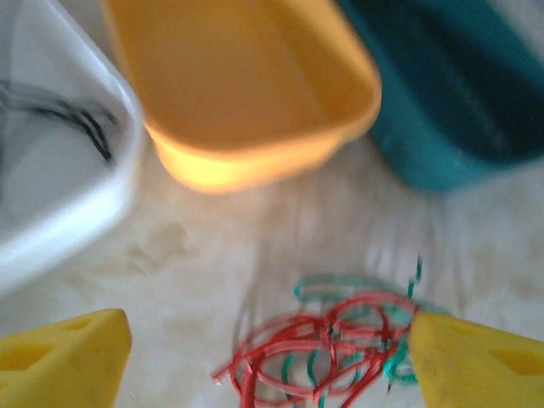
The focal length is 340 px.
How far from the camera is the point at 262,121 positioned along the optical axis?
0.895 feet

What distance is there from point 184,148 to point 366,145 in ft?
0.574

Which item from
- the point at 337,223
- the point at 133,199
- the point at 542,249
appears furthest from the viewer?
the point at 542,249

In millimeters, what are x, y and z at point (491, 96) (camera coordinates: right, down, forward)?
(223, -109, 327)

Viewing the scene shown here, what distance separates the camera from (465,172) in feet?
0.742

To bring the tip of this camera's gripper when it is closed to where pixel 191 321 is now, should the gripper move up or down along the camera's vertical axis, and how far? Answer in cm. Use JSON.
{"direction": "down", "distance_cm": 3.5}

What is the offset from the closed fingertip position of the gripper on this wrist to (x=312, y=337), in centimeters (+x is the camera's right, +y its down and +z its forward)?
(2.7, 4.3, 10.5)

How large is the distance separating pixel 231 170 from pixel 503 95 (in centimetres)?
28.9

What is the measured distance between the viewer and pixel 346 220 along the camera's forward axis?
0.833 ft

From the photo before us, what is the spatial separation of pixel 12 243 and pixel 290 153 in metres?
0.143

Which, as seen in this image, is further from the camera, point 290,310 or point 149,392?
point 290,310

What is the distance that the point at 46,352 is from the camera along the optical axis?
71 millimetres

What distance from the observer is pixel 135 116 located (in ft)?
0.564

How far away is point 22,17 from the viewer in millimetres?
240

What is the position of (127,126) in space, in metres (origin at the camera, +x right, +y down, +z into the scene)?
(-0.081, -0.047, 0.193)

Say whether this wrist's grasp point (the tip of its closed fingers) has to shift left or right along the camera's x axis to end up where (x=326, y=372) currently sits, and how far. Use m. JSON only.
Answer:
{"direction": "right", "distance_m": 0.036}

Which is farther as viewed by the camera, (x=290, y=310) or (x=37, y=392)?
(x=290, y=310)

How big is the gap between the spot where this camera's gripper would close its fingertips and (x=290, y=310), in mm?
128

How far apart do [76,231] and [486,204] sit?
0.316m

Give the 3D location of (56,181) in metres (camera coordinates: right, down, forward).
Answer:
(-0.137, -0.016, 0.216)

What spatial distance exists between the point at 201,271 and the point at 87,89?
0.143m

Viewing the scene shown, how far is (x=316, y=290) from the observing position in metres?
0.226

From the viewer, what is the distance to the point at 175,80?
0.272 metres

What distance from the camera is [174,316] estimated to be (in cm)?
20.0

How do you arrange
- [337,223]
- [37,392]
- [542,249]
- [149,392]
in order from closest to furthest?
[37,392], [149,392], [337,223], [542,249]

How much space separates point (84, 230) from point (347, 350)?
16.6 centimetres

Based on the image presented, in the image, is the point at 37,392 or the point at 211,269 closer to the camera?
the point at 37,392
